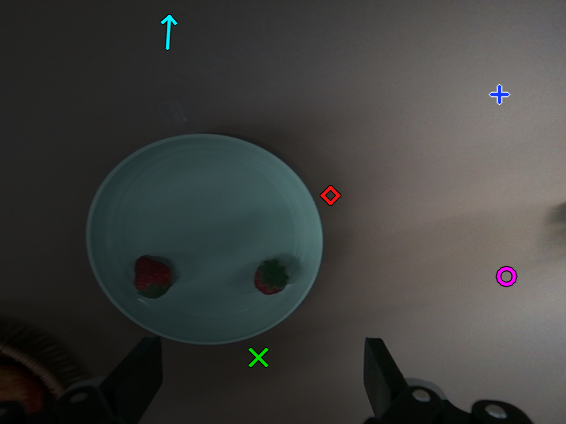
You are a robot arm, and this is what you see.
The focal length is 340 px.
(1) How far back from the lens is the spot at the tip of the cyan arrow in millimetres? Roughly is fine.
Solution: Roughly 256 millimeters.
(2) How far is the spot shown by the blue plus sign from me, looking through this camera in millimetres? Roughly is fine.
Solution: Roughly 304 millimeters.
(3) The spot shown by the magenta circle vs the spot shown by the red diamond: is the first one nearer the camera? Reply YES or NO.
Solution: NO.
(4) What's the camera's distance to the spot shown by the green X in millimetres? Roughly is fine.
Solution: Roughly 369 millimeters.
